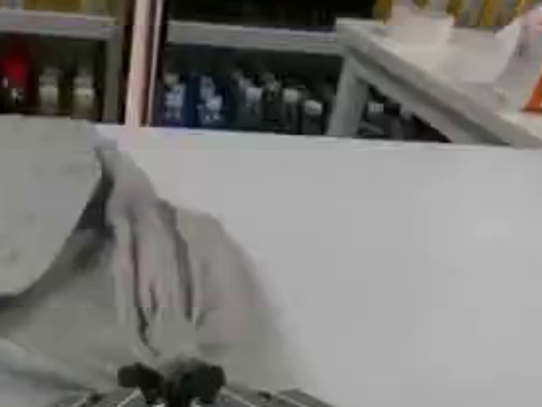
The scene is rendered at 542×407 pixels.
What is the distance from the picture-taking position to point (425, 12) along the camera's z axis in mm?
1138

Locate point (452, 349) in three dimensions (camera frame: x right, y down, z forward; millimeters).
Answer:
(91, 75, 347)

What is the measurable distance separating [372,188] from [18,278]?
0.296 meters

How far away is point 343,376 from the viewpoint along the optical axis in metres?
0.307

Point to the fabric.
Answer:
(159, 290)

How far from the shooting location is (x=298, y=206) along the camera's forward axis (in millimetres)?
465

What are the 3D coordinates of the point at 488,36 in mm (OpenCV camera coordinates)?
(378, -296, 1258)

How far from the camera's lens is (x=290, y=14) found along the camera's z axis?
1349 millimetres

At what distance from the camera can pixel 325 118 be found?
1451 mm

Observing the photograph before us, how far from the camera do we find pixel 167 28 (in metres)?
1.156

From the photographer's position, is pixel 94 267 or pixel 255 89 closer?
pixel 94 267

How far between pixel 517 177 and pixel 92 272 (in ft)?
1.353

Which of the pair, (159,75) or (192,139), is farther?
(159,75)

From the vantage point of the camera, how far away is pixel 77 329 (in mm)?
280

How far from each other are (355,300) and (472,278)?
9.1cm

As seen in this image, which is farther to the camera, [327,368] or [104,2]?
[104,2]

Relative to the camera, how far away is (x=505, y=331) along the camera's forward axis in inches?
14.61

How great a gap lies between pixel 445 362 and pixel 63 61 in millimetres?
1247
